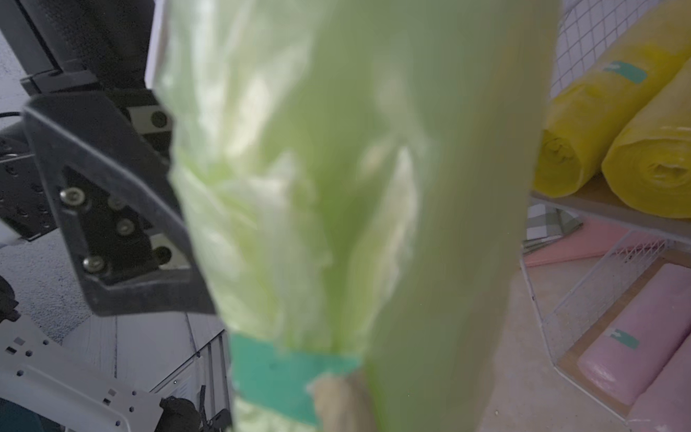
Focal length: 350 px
What depth does the camera see pixel column 574, row 415 at (centimeters)? Roughly is fine.
Maybe 34 centimeters.
Is pixel column 657, row 186 farther from the camera than pixel column 640, row 31?
No.
Tell me the distance from the viewpoint to pixel column 627, row 430. Report lengths in centimeters. Roughly is fine.
Looks like 31 centimeters.
